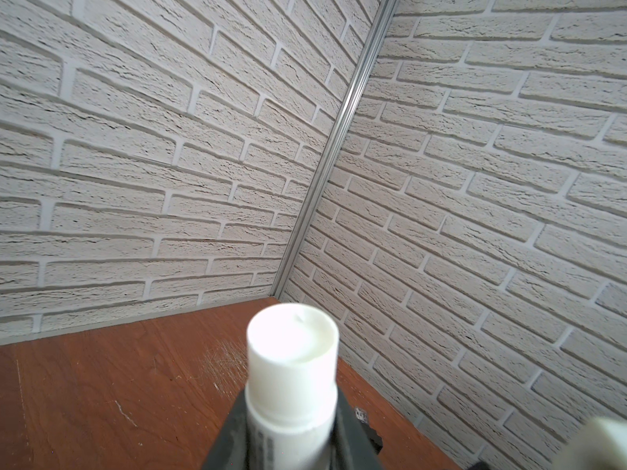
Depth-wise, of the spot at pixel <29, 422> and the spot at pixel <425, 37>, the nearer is the spot at pixel <29, 422>.
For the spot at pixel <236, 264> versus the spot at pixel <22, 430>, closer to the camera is the spot at pixel <22, 430>.
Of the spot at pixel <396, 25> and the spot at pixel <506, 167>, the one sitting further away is the spot at pixel <396, 25>.
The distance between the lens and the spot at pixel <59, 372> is 360 millimeters.
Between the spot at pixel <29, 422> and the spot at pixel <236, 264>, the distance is 474 millimeters.
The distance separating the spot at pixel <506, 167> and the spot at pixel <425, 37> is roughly 348 millimeters.
